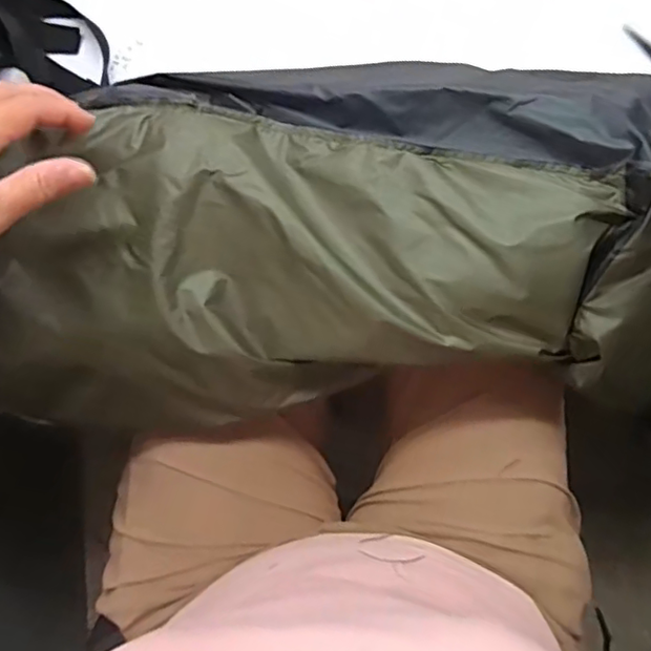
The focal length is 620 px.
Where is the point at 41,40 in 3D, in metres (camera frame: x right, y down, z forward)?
(-0.225, -0.229, 0.491)

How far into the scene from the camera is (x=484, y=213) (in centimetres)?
38.1

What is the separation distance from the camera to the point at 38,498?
0.769 m

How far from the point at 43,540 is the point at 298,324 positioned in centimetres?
53.2

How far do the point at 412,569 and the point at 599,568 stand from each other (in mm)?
904

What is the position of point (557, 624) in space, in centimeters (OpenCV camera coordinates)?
(18.3, 23.2, 49.4)

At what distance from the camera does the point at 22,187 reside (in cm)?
33.6

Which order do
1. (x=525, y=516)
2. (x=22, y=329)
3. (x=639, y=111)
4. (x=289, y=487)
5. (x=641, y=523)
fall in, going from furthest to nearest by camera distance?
1. (x=641, y=523)
2. (x=289, y=487)
3. (x=525, y=516)
4. (x=22, y=329)
5. (x=639, y=111)

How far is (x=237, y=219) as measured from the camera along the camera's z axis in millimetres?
405

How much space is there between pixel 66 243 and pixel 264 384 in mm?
162

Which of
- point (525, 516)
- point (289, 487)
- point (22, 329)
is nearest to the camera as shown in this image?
point (22, 329)

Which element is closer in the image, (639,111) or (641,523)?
(639,111)

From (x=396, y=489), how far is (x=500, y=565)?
104mm

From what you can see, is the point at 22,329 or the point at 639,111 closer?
the point at 639,111

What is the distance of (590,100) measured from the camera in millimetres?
371

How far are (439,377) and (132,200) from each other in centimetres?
28.4

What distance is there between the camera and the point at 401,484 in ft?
1.786

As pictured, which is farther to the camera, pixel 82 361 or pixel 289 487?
pixel 289 487

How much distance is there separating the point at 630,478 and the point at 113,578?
96.1 centimetres

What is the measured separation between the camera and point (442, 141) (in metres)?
0.411

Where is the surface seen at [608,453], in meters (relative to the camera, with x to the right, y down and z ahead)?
(0.538, 0.239, 1.153)

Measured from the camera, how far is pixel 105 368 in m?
0.439

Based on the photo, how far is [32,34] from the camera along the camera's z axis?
19.25 inches
